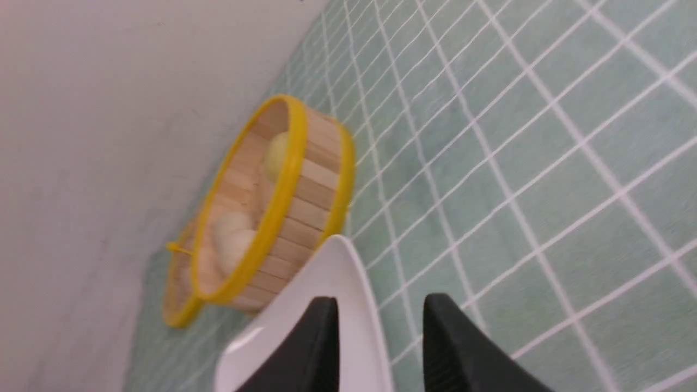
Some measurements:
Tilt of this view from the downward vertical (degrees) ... 65 deg
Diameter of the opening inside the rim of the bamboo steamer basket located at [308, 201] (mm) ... 201mm
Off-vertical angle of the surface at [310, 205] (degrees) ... 4 deg
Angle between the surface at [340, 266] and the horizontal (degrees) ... 27 deg
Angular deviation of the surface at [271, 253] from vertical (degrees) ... 2 deg
